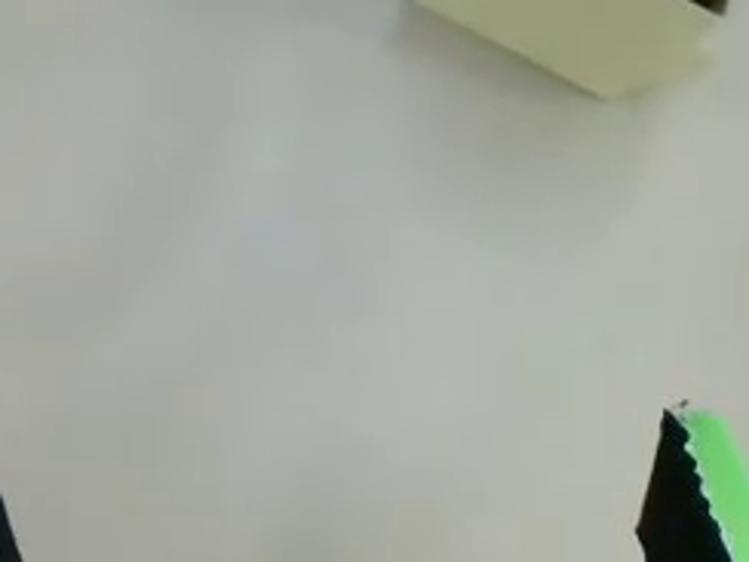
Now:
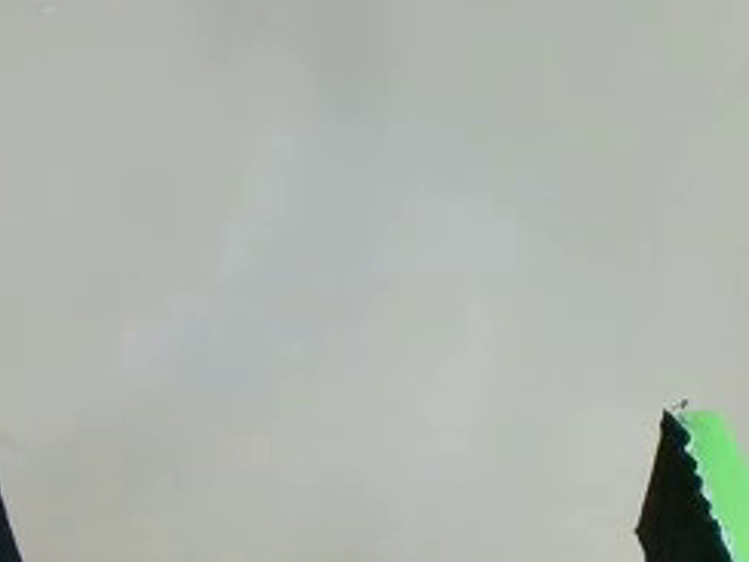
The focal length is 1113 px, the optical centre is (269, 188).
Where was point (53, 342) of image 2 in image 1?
[47, 346]
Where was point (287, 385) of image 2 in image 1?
[266, 390]
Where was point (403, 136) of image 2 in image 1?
[385, 153]
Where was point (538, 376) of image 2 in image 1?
[506, 386]
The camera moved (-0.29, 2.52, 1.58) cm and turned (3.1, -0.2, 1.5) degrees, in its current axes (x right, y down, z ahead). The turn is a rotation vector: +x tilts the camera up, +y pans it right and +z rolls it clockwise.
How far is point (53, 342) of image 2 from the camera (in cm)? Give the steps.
In image 1: (47, 346)
Lens distortion: small
With the camera's turn undone = (47, 346) rotated by (-3.1, 0.2, -1.5) degrees = (54, 414)
Parallax in y = 414 - 342 = 72 px
Pixels from centre = 414 - 188 = 226 px
Depth = (focal length × move down - pixels from centre × move ahead) / parallax = (1113 × 2.52 - 226 × 1.58) / 72 = (2804.76 - 357.08) / 72 = 2447.68 / 72 = 34.0 cm
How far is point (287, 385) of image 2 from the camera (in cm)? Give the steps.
In image 1: (266, 390)
Lens distortion: small
With the camera's turn undone = (266, 390) rotated by (-3.1, 0.2, -1.5) degrees = (276, 453)
Parallax in y = 453 - 385 = 68 px
Pixels from centre = 453 - 188 = 265 px
Depth = (focal length × move down - pixels from centre × move ahead) / parallax = (1113 × 2.52 - 265 × 1.58) / 68 = (2804.76 - 418.7) / 68 = 2386.06 / 68 = 35.1 cm
